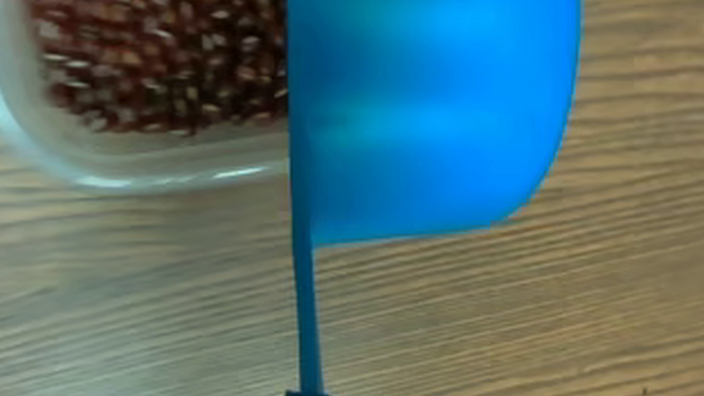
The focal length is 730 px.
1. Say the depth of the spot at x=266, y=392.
The spot at x=266, y=392 sits about 331 mm away.
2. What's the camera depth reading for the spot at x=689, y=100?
Roughly 342 mm.
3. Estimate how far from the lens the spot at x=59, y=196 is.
I'd estimate 283 mm.
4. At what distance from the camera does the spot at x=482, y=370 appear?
Estimated at 356 mm.
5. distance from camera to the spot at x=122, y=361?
Approximately 309 mm.
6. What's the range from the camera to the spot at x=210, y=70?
Around 237 mm.
